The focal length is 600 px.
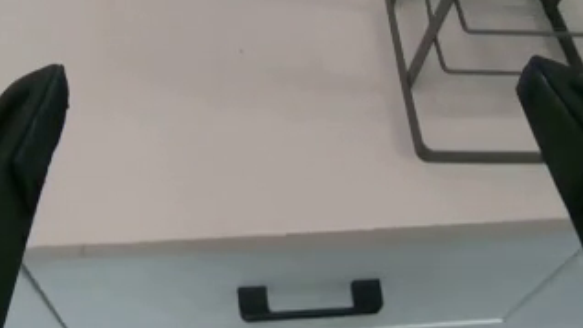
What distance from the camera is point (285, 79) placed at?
38.9 centimetres

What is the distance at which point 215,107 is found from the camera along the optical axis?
373 millimetres

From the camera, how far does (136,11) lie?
0.406m

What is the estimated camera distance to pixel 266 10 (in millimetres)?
418

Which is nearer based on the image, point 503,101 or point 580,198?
point 580,198

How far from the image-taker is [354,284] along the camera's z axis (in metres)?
0.419

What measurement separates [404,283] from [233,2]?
0.759 ft

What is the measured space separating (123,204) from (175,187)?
0.030 meters

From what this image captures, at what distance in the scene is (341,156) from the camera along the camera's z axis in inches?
14.28

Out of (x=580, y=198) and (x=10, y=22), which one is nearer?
(x=580, y=198)

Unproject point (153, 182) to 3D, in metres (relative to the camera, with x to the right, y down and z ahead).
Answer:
(-0.080, 0.010, 0.342)

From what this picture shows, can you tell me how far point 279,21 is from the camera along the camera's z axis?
414 mm

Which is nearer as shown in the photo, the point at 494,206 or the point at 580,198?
the point at 580,198

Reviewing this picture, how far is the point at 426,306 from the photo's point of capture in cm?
49.8

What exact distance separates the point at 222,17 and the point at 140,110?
0.310ft

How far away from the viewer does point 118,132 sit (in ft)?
1.170

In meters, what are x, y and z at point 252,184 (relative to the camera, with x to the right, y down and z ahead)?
(-0.023, 0.011, 0.348)

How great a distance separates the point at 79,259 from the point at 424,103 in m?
0.229

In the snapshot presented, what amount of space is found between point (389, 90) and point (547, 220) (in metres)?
0.121

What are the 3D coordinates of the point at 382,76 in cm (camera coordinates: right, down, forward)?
(6.0, -5.9, 39.7)

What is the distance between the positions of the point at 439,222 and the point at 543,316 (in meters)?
0.265
